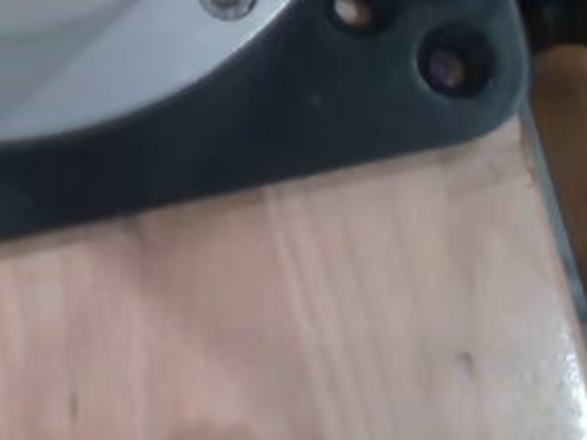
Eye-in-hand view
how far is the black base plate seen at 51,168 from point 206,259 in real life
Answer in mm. about 33 millimetres
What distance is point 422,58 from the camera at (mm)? about 191 millimetres
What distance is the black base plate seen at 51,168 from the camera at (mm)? about 164 millimetres
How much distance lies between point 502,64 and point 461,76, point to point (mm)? about 6 millimetres
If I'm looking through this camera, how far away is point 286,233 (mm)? about 190 millimetres
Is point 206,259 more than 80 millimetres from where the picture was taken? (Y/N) Y
